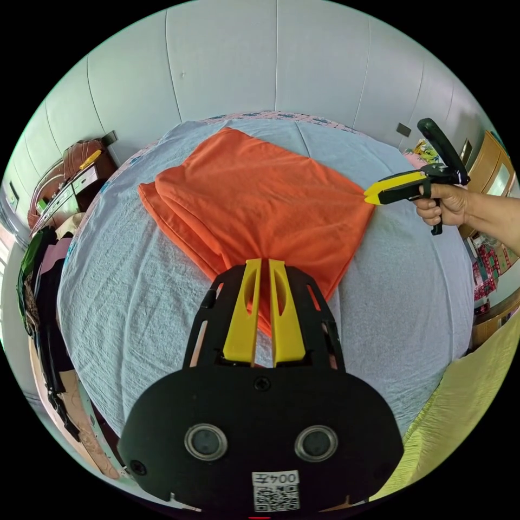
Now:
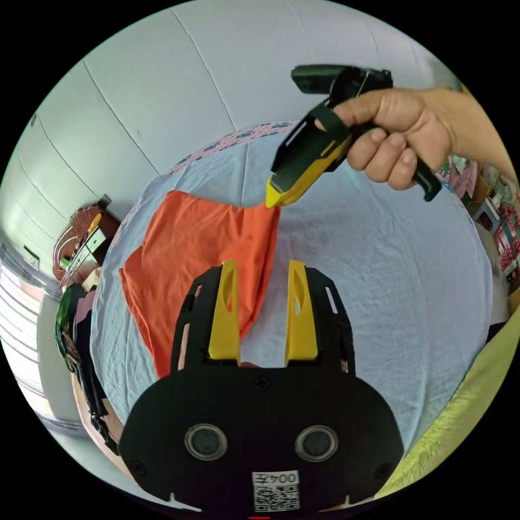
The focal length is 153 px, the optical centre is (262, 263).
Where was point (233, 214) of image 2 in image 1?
[317, 164]
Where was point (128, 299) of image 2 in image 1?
[158, 212]
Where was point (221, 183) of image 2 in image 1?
[282, 141]
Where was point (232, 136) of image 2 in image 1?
[272, 113]
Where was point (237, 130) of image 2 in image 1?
[277, 110]
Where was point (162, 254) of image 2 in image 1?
[225, 173]
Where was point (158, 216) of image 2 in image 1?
[212, 143]
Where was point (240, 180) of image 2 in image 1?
[302, 145]
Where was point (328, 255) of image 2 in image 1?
[390, 216]
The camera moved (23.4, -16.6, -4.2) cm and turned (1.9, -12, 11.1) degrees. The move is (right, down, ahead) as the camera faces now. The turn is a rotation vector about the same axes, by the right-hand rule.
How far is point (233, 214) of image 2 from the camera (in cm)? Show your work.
In image 1: (317, 164)
Lens distortion: too large to triangulate
Depth ≈ 37.1 cm
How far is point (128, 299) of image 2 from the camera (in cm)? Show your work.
In image 1: (158, 212)
Lens distortion: too large to triangulate
Depth ≈ 34.9 cm
